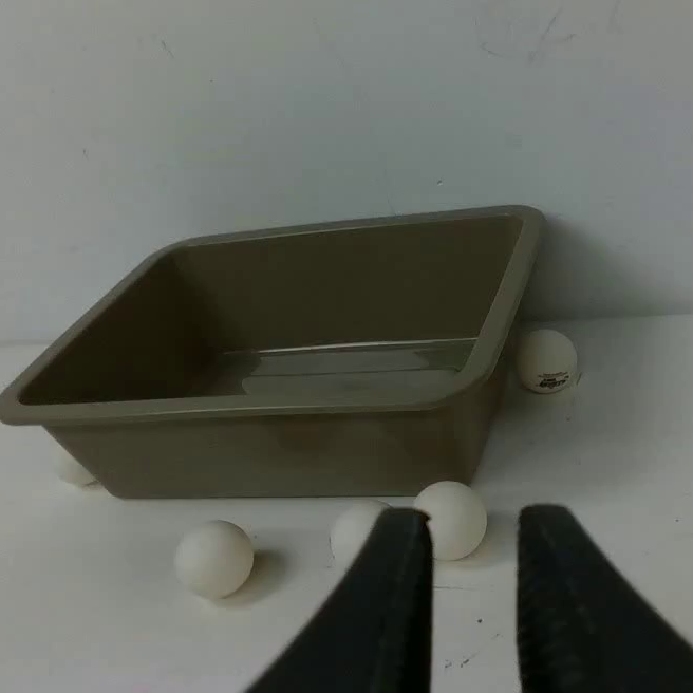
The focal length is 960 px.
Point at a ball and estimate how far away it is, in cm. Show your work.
Pixel: (216, 554)
Endpoints: (197, 594), (231, 524)
Size in the image = √((231 - 197)² + (594 - 524)²) = 78 px
Physical size ≈ 3.6 cm
Distance = focal length × physical size / size in the image = 960 × 3.6 / 78 = 44.3 cm
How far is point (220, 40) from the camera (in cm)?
66.2
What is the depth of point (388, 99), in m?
0.651
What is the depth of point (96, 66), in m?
0.702
